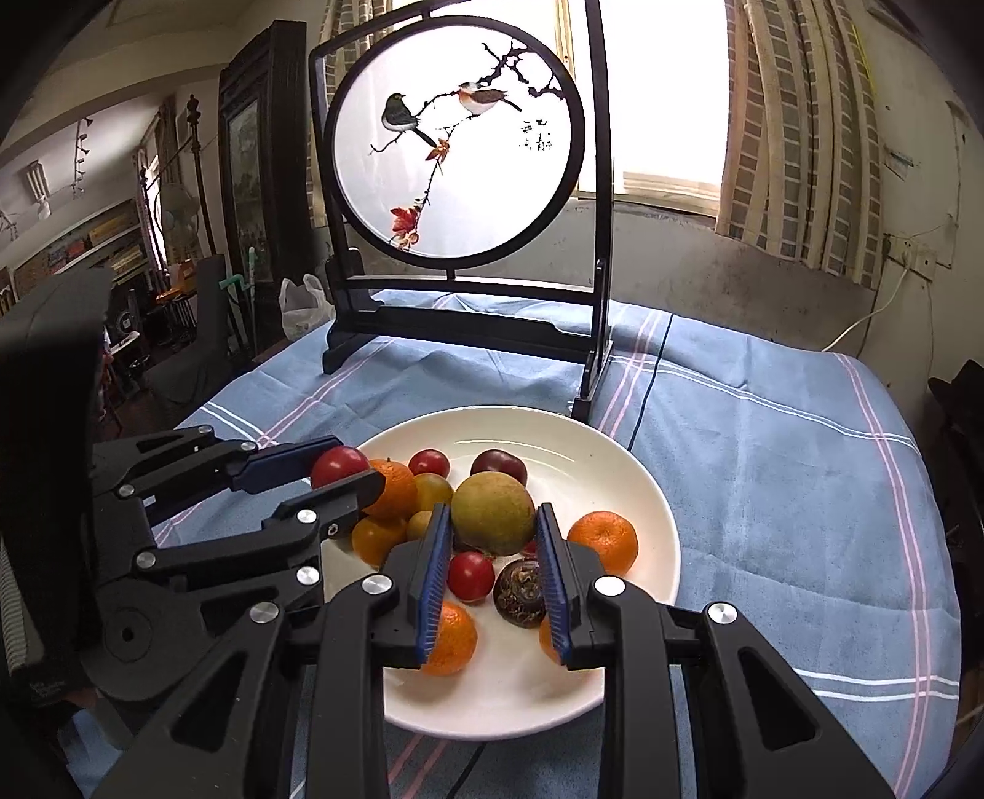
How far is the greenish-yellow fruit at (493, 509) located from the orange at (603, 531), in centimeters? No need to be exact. About 12 cm apart.
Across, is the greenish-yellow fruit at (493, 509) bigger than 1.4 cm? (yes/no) yes
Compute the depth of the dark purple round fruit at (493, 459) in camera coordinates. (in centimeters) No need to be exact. 26 cm from the camera.
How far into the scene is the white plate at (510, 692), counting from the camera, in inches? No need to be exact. Roughly 7 in from the viewpoint.
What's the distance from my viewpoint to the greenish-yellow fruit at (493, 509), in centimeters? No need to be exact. Depth: 11 cm.
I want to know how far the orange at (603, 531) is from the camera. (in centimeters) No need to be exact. 21 cm.
